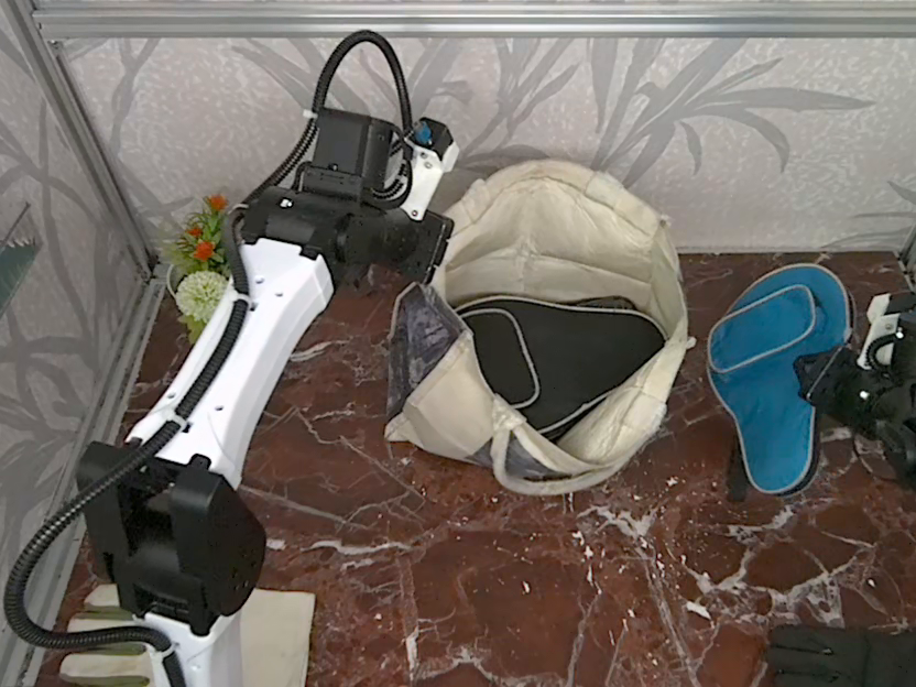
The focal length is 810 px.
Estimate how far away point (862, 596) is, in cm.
90.1
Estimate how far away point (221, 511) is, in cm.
49.3
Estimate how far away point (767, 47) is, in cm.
102.3
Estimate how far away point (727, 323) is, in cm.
100.3
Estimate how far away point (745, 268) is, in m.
1.23
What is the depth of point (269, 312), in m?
0.56
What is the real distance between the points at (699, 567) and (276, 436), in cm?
54.3
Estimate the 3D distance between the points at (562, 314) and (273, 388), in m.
0.47
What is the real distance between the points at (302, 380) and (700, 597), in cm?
57.2
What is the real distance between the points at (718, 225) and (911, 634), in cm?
62.6
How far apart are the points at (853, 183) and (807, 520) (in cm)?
51.7
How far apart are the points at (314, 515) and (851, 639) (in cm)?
61.1
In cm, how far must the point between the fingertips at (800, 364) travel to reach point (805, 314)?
5.7
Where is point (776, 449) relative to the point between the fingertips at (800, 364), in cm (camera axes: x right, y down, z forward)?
-4.3, 8.9, -4.4
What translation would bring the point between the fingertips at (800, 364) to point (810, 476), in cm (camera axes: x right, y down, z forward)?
-1.7, 11.2, -7.3
